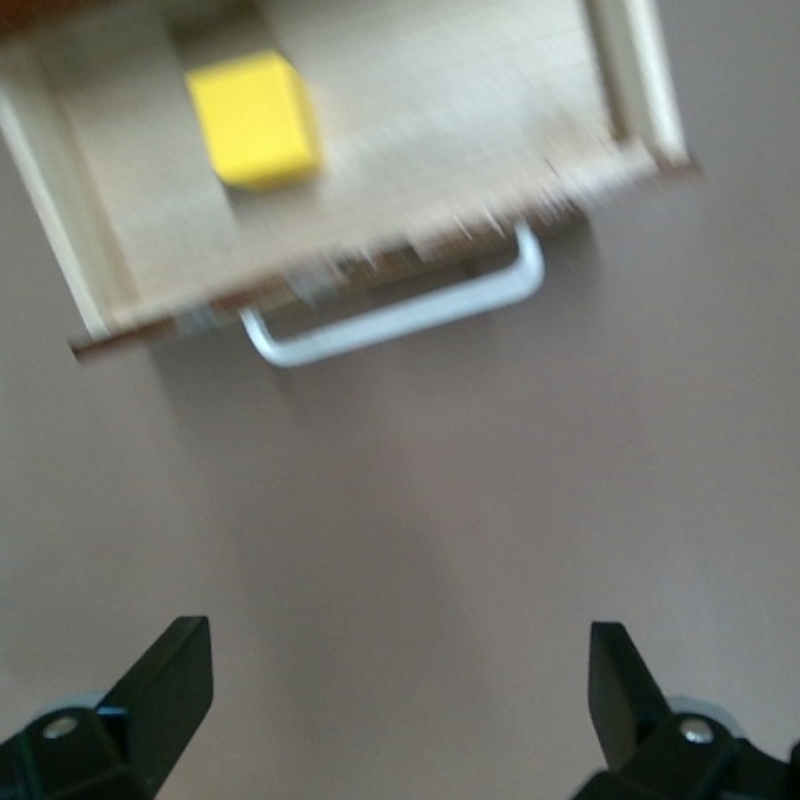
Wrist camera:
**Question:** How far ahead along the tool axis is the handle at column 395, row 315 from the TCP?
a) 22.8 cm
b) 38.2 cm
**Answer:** a

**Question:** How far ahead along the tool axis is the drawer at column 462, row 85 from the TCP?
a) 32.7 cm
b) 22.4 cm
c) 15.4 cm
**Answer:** b

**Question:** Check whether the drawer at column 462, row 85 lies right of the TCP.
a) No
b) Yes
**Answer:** b

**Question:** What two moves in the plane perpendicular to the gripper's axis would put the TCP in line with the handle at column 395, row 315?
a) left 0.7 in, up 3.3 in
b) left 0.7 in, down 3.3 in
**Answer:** a

